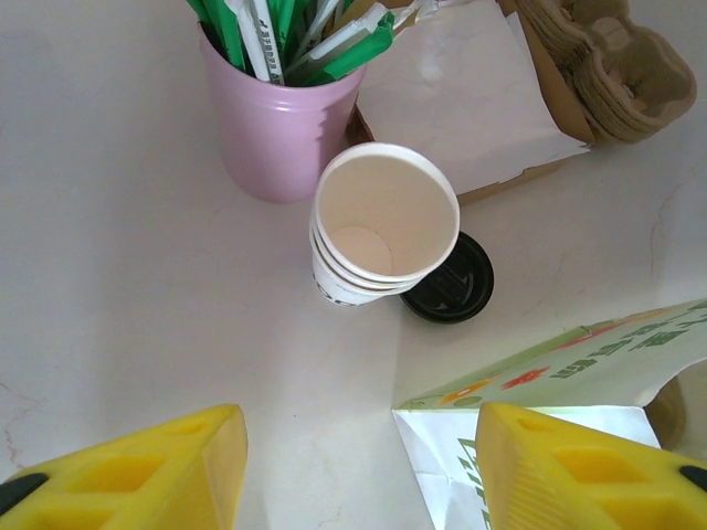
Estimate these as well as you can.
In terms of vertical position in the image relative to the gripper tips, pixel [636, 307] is further up.
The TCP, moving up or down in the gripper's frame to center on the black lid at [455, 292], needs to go 122 millimeters down.
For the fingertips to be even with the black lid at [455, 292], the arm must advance 277 millimeters.
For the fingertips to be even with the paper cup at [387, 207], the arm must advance 245 millimeters.
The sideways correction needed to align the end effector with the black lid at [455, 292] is 88 millimeters right.
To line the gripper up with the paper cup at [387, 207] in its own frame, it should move 21 millimeters right and 31 millimeters down.
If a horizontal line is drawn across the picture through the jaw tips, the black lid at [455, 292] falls above it.
